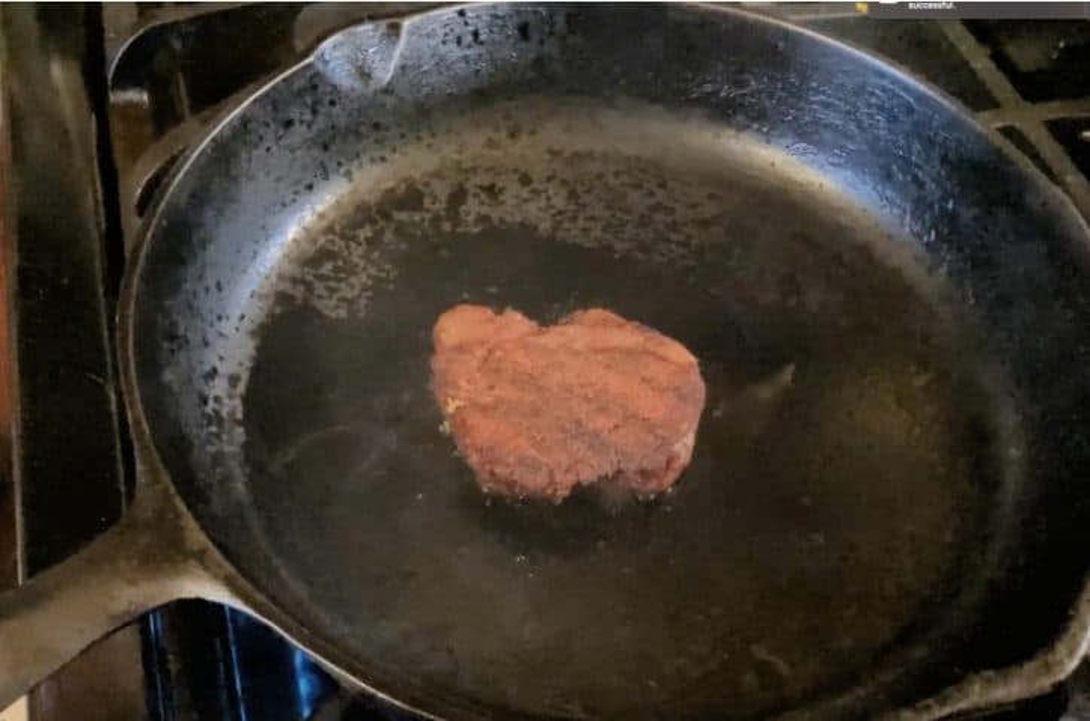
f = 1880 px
[request] Give me the longest visible dimension of the steak at x=566, y=402. Round it.
[reply] 0.09 m.
[request] What depth does the camera see the steak at x=566, y=402 at? Round it.
[reply] 0.61 m.
